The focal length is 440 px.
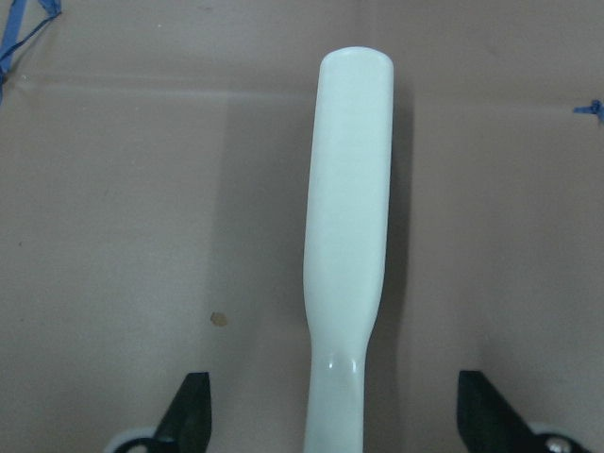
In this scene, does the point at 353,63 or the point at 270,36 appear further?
the point at 270,36

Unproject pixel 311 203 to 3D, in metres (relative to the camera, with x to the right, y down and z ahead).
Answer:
(0.004, -0.012, 0.216)

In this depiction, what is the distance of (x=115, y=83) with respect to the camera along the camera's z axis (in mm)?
289

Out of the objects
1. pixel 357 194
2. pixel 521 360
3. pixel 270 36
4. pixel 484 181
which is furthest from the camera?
pixel 270 36

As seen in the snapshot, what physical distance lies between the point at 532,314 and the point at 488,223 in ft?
0.19

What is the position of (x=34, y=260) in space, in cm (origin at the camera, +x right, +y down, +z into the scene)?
(-16.4, 1.9, 26.5)

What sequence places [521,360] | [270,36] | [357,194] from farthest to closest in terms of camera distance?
1. [270,36]
2. [521,360]
3. [357,194]

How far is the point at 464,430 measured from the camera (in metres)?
0.14

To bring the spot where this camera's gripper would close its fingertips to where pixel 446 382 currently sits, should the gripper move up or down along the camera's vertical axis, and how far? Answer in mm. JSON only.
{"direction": "down", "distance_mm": 28}

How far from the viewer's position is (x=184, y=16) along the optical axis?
0.981 feet

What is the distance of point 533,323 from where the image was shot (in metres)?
0.25

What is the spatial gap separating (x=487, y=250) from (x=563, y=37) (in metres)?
0.16

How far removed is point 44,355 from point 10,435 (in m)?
0.05

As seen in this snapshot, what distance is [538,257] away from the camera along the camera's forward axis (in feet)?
0.84

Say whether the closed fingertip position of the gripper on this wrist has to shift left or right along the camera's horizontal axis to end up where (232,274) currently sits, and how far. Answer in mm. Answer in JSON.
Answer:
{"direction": "left", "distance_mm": 55}

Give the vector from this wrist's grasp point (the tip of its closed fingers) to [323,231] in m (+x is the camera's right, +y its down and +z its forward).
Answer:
(-0.003, -0.056, 0.048)

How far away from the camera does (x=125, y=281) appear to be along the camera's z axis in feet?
0.85

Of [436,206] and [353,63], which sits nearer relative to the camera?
[353,63]

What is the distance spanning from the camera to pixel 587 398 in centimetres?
23.9

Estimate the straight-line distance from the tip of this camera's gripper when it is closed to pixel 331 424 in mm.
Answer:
40

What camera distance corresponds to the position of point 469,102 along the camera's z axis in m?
0.28

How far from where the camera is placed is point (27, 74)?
0.961 ft

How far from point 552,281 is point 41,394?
300 millimetres

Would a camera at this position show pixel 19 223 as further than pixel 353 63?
Yes

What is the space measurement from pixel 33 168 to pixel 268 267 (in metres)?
0.16

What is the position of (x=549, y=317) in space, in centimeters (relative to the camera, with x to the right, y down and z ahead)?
(14.0, 5.1, 24.9)

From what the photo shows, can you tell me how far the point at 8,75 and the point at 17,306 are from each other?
156 millimetres
